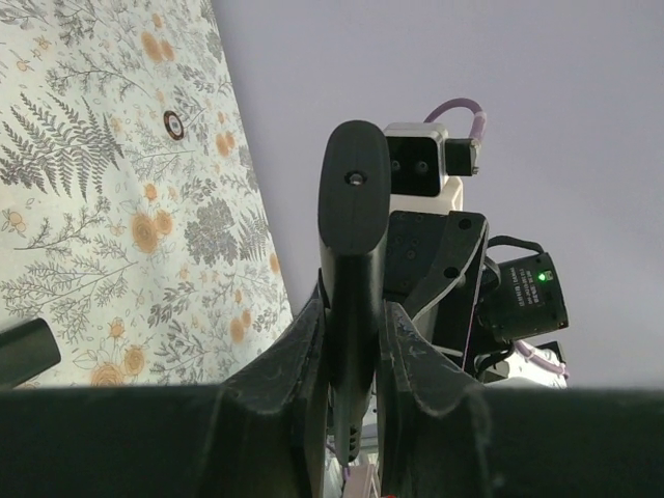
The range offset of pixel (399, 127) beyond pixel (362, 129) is 187 millimeters.
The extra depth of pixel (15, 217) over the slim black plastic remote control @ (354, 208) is 280 millimeters.
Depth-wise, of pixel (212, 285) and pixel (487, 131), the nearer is pixel (212, 285).
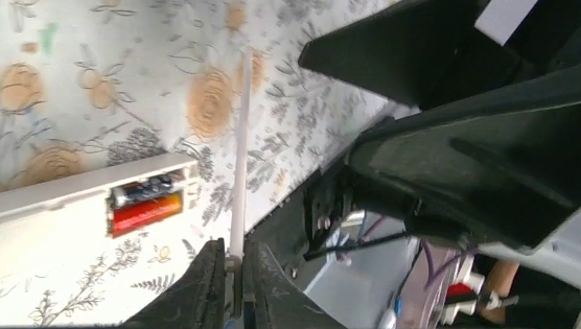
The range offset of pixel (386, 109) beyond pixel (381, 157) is 382 millimeters.
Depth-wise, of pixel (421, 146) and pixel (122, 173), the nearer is pixel (421, 146).
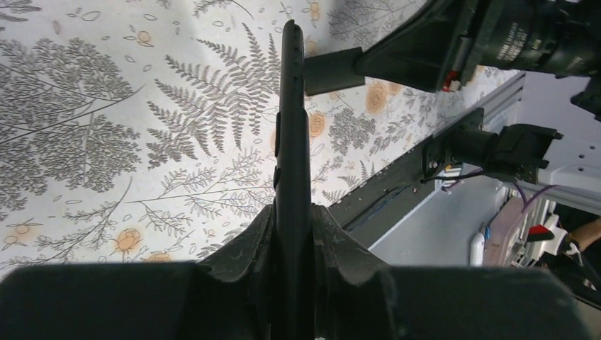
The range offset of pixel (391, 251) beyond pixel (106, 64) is 334 millimeters.
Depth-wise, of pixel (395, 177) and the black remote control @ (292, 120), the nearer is the black remote control @ (292, 120).
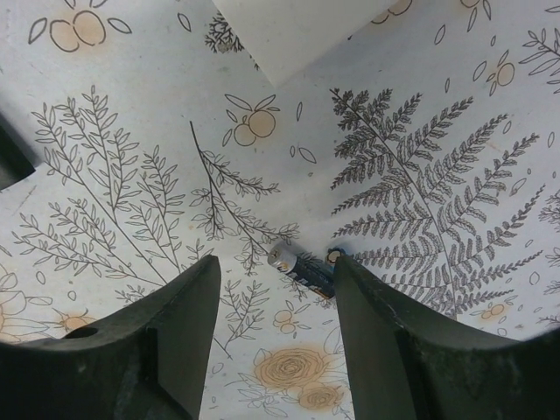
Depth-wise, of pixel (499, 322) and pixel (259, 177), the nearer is pixel (259, 177).
